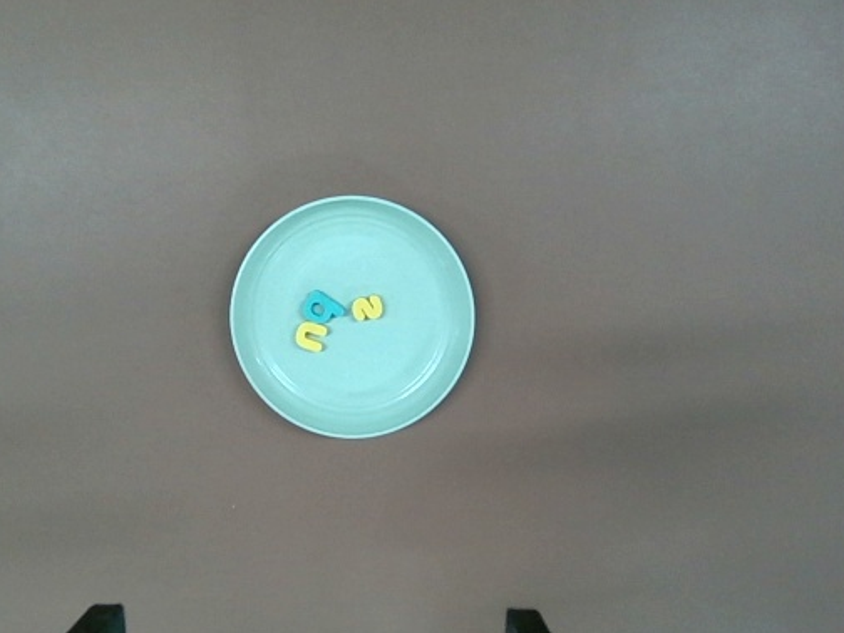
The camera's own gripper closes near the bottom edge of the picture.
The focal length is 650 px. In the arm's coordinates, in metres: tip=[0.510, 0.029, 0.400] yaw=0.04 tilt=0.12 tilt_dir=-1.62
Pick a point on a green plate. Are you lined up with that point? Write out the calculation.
Green plate: at (350, 396)
Going straight down, the gripper lands at: (351, 349)
Gap right in the picture: about -0.001 m
Gap up in the picture: about -0.041 m
Picture right, in the arm's axes = (cos(yaw), sin(yaw)) = (cos(0.04), sin(0.04)) = (0.999, 0.040)
Picture up, in the arm's axes = (-sin(yaw), cos(yaw)) = (-0.040, 0.999)
Move = gap right * picture right + gap up * picture up = -0.001 * (0.999, 0.040) + (-0.041) * (-0.040, 0.999) = (0.001, -0.041) m
New position = tip + move = (0.510, 0.029) + (0.001, -0.041) = (0.511, -0.012) m
Distance to move = sqrt(0.001^2 + (-0.041)^2) = 0.041 m
Lined up (within 0.02 m)? 0.041 >= 0.02, so no
